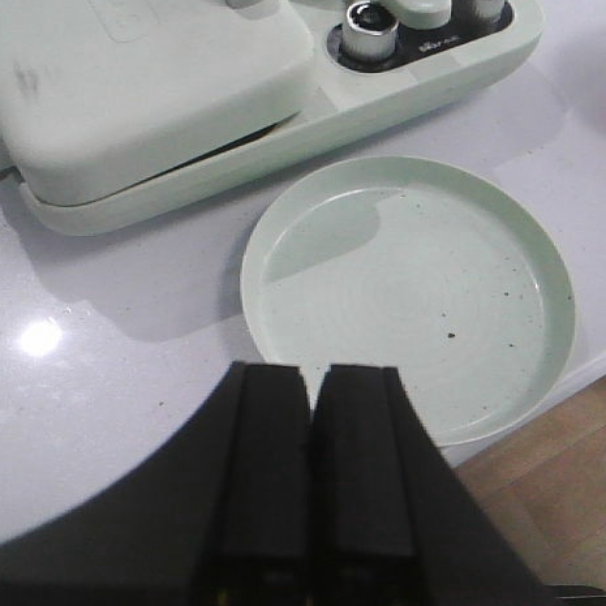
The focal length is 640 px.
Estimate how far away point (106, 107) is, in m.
0.310
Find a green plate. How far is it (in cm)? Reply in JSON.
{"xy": [402, 262], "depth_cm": 37.9}
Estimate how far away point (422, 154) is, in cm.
43.4
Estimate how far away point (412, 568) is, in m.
0.070
